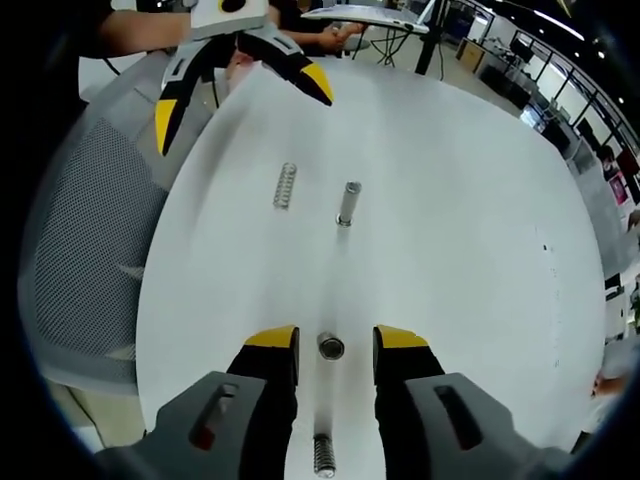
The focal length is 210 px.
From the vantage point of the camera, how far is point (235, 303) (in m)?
0.17

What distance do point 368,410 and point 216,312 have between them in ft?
0.54

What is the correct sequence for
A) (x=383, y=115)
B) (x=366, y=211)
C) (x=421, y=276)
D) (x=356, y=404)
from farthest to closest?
(x=383, y=115), (x=366, y=211), (x=421, y=276), (x=356, y=404)

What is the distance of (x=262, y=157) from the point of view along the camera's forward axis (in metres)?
0.24

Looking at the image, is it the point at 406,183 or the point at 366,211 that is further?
the point at 406,183

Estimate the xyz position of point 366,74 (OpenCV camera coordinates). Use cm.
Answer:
(8.4, -36.3, 37.0)

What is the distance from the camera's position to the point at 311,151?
0.25 m

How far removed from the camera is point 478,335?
16.9 centimetres

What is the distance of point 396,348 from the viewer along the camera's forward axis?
3.18 inches

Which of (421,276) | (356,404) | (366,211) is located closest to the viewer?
(356,404)

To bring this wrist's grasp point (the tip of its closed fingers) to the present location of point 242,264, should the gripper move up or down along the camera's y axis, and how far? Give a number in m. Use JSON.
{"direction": "up", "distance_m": 0.035}

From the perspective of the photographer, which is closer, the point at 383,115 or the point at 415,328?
the point at 415,328

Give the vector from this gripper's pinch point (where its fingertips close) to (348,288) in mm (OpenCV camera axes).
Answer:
(13, -15, 59)

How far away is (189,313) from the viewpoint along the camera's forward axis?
0.16 m

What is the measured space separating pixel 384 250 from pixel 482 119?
47.0 cm

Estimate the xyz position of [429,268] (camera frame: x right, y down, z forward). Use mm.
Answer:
(102, 33, 198)

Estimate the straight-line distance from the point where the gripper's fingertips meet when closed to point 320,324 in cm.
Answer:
4.8

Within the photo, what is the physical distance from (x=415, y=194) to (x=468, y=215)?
0.265 feet

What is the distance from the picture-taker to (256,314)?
0.17 m

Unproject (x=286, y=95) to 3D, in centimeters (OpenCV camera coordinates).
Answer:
(-7.4, -24.5, 30.5)

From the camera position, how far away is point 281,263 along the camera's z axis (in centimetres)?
18.9

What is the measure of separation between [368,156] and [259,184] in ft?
0.45

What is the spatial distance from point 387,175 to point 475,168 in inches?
6.84

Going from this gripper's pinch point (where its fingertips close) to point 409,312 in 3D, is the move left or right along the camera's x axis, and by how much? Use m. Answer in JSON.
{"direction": "right", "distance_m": 0.071}

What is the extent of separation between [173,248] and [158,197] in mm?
99

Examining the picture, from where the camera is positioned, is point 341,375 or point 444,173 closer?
point 341,375

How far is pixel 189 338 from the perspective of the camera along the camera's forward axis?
15.0cm
